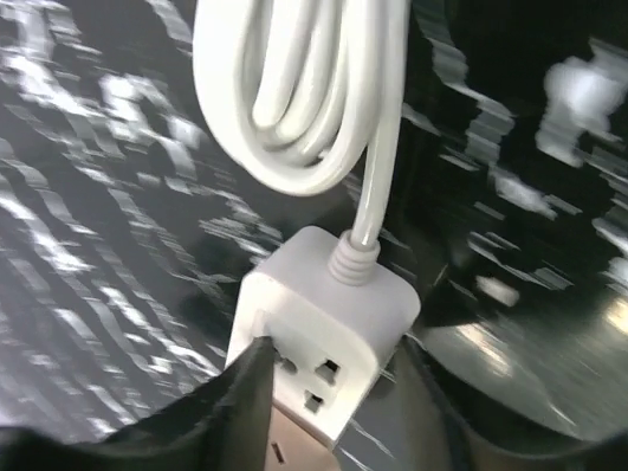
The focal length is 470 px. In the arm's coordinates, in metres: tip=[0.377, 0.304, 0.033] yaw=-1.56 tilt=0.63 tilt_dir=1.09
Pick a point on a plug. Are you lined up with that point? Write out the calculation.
Plug: at (335, 330)
Going straight down, the gripper lands at: (336, 349)
Gap right in the image: about 0.008 m
Gap up in the image: about 0.020 m
Image right, in the arm's axes = (cos(yaw), sin(yaw)) = (cos(-1.56), sin(-1.56)) = (0.011, -1.000)
Image up, in the arm's axes = (-sin(yaw), cos(yaw)) = (1.000, 0.011)
Move = gap right * image right + gap up * image up = 0.008 * (0.011, -1.000) + 0.020 * (1.000, 0.011) = (0.020, -0.008) m
Target = tip + move = (0.377, 0.304) + (0.020, -0.008) = (0.397, 0.296) m
Distance to move = sqrt(0.020^2 + (-0.008)^2) = 0.022 m
Lined up (within 0.02 m)? 0.022 >= 0.02, so no
